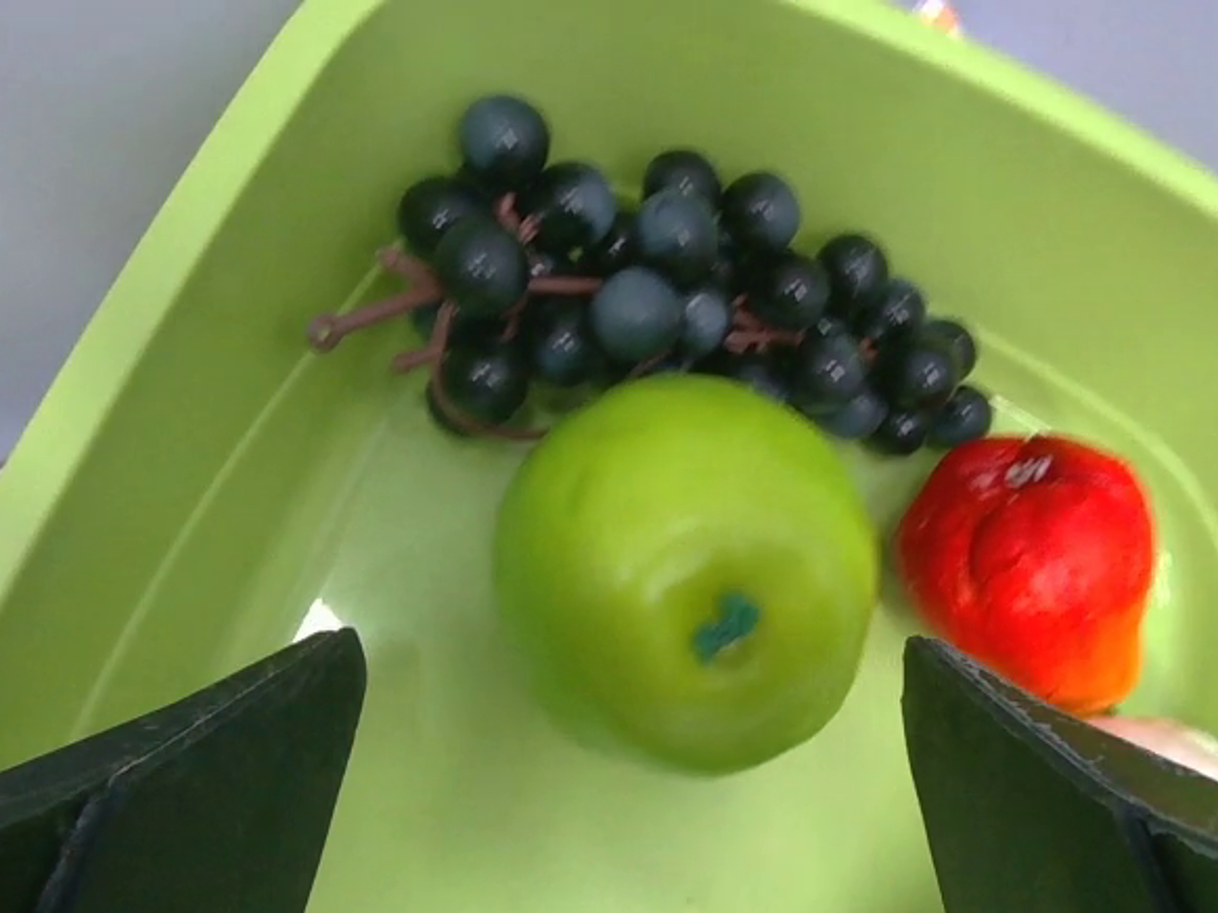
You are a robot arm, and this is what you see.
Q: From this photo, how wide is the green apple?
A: About 2.9 inches
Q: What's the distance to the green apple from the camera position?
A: About 6.2 inches
